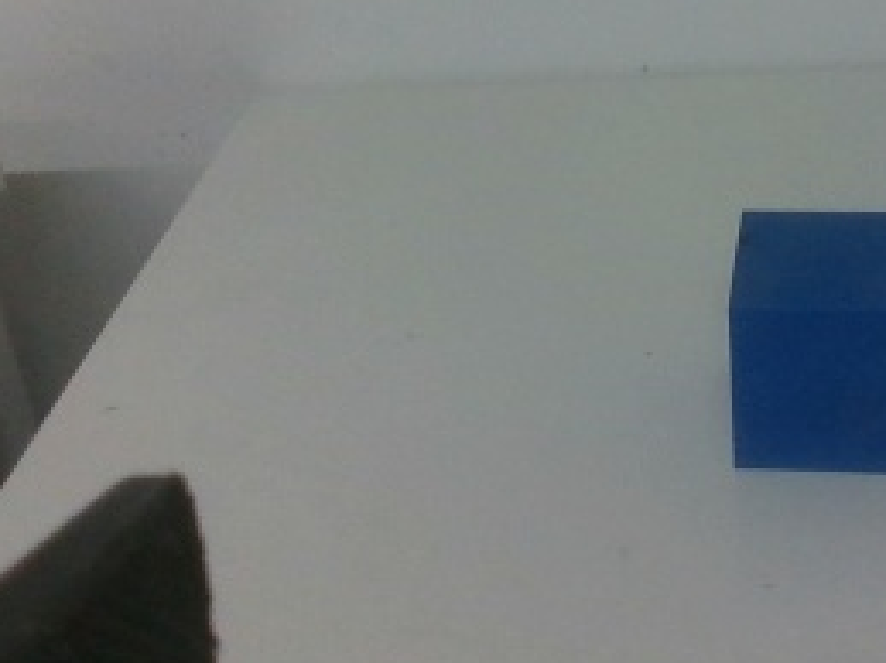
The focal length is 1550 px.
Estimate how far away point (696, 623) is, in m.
0.365
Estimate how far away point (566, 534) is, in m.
0.397
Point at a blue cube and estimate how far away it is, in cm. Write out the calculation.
Location: (832, 343)
Endpoints: (827, 469), (833, 212)
Span in the image = √((833 - 827)² + (469 - 212)²) = 257 px
Actual span ≈ 6.9 cm
Depth = focal length · actual span / span in the image = 1550 · 6.9 / 257 = 41.6 cm
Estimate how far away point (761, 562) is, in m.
0.382
